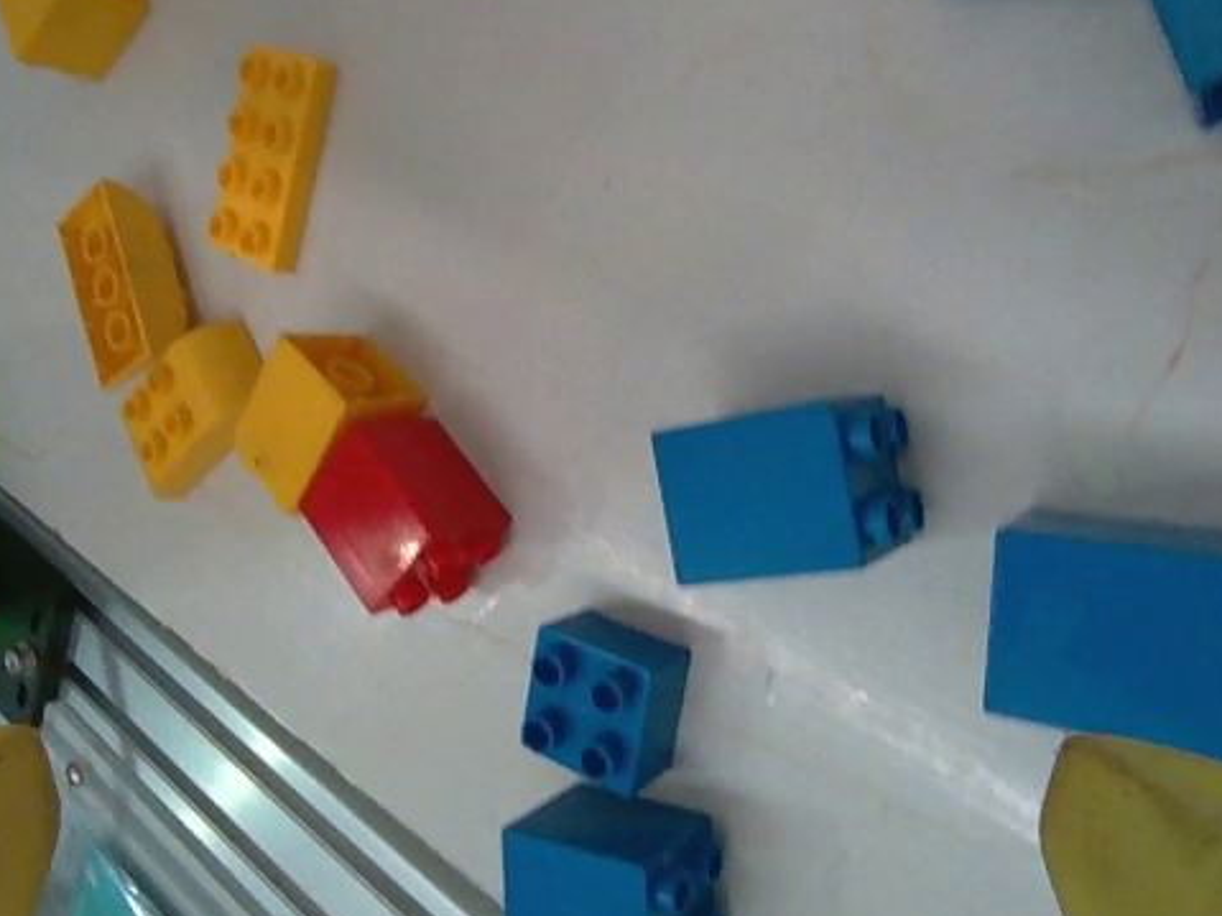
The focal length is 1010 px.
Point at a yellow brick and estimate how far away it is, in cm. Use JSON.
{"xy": [322, 384], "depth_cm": 25.9}
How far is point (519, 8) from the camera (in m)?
0.255
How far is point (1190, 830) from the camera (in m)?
0.075
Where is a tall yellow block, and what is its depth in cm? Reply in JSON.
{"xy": [72, 1], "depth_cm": 32.8}
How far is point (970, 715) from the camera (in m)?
0.199
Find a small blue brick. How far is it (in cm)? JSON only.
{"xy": [1133, 631], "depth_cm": 15.4}
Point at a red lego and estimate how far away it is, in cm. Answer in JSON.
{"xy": [401, 511], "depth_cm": 24.5}
